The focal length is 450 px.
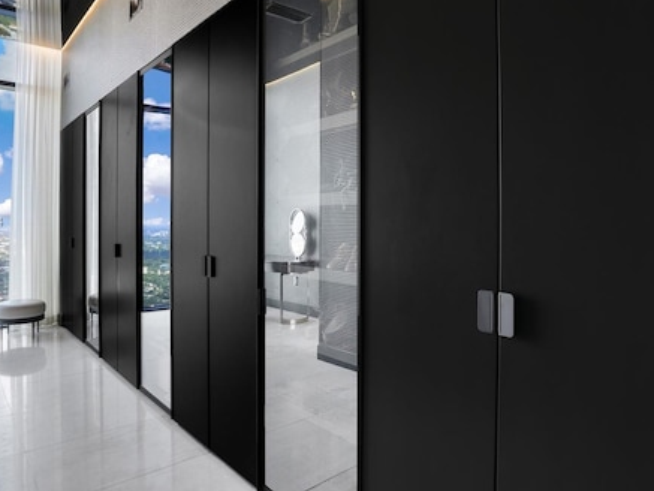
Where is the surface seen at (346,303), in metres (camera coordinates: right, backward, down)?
(0.08, -2.06, 0.26)

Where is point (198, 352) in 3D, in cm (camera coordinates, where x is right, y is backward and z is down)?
(-91, -312, 75)

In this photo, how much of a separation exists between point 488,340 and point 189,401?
2420 millimetres

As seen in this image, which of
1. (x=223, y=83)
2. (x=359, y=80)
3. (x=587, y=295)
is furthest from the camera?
(x=223, y=83)

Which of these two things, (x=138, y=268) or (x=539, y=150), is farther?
(x=138, y=268)

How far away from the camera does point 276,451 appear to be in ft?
8.25

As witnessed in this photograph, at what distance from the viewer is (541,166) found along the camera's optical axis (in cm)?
138

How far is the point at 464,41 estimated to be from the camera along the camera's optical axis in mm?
1534

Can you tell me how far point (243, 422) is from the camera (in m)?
2.69

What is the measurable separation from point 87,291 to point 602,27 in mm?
5630

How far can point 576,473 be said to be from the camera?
4.44 feet

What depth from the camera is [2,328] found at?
5.51m

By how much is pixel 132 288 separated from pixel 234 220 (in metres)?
1.90

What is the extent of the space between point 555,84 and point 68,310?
260 inches

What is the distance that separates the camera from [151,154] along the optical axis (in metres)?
3.79

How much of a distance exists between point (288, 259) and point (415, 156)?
1001mm

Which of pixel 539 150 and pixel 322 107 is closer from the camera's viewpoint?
pixel 539 150

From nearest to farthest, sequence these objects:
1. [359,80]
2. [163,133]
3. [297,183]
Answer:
[359,80] → [297,183] → [163,133]

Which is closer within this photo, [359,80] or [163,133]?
[359,80]

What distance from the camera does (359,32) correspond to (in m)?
1.91

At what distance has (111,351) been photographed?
462 centimetres

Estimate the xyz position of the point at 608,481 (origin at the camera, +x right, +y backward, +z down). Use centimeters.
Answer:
(75, -130, 63)

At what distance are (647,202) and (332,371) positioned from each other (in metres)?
1.44
